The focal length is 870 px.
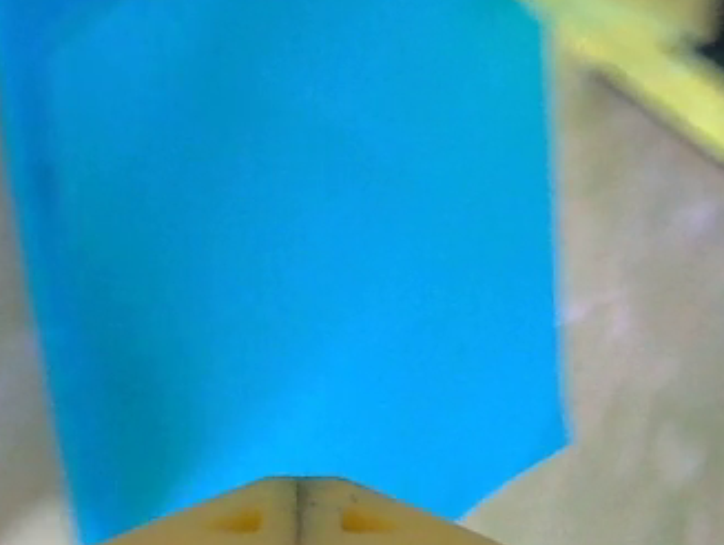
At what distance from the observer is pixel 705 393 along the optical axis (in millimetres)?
219

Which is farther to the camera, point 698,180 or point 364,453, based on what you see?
point 698,180

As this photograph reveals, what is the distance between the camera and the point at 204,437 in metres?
0.113

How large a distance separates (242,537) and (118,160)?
4.4cm

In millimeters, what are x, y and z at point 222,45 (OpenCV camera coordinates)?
(-17, -28, 104)

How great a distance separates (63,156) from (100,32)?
0.047ft

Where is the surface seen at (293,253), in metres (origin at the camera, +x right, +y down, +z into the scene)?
(-0.010, -0.003, 0.119)

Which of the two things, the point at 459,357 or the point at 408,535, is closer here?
the point at 408,535

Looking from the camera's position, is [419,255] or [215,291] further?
[419,255]

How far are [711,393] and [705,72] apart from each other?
4.96 inches

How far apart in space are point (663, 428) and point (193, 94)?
147 mm

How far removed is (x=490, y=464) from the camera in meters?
0.160

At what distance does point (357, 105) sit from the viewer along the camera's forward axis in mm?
122

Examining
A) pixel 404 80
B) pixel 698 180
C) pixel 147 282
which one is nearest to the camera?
pixel 147 282

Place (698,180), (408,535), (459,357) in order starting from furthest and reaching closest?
(698,180) > (459,357) > (408,535)

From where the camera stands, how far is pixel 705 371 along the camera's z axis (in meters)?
0.217

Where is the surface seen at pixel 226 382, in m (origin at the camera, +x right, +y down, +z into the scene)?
(-0.018, 0.014, 0.114)

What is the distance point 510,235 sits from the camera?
152 mm

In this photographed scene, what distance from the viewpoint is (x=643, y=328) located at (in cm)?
19.1

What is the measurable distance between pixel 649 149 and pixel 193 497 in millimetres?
117

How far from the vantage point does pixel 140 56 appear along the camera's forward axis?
0.316 feet

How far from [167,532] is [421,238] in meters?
0.070

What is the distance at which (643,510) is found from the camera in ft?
0.679
